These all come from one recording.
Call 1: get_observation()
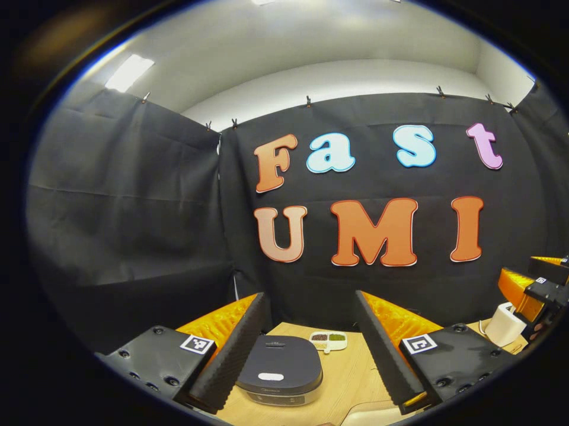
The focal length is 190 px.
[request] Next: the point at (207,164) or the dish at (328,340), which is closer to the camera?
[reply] The dish at (328,340).
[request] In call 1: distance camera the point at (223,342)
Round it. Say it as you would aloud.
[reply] Eight centimetres.
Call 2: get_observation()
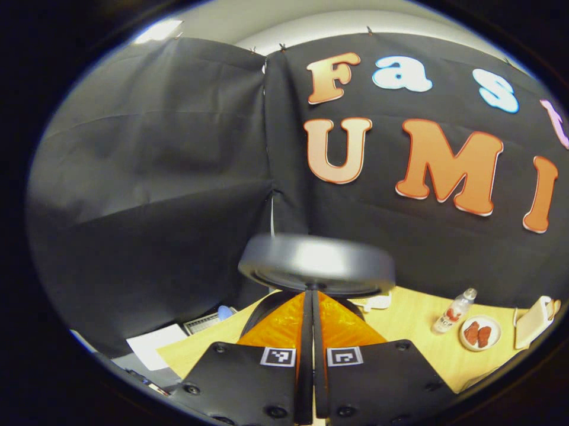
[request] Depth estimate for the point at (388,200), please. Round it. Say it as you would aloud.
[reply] Sixty-two centimetres.
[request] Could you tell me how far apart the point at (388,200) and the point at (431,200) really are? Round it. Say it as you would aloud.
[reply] Seventeen centimetres.
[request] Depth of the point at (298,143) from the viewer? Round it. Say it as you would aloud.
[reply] Ninety-two centimetres.
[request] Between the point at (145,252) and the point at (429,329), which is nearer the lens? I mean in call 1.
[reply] The point at (429,329).
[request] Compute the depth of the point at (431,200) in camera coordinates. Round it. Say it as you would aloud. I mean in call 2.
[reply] Forty-nine centimetres.
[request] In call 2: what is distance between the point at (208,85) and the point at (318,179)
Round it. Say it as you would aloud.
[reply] Seventy-six centimetres.
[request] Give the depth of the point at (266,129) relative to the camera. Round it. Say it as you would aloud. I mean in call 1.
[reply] One hundred ten centimetres.
